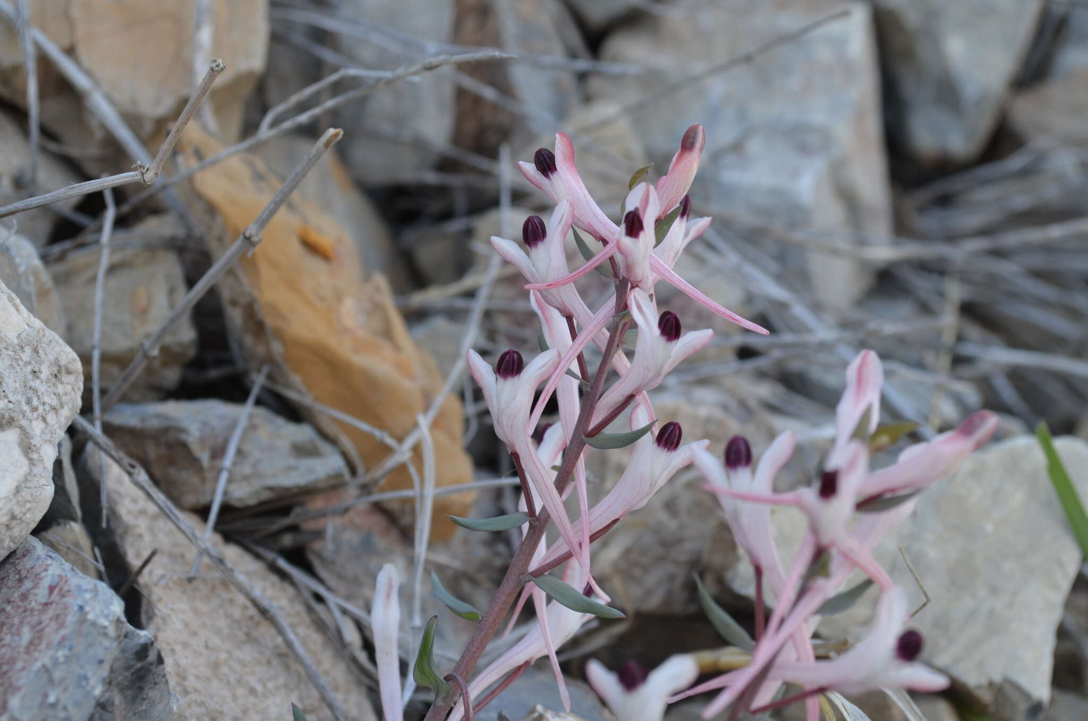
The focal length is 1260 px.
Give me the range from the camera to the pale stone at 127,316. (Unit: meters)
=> 0.224m
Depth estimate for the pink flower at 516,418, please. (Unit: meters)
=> 0.138m
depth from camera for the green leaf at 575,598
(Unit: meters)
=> 0.141m
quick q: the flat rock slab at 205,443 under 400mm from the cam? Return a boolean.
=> true
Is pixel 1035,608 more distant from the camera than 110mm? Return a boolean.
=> true
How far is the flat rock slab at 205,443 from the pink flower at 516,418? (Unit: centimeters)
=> 8.2cm
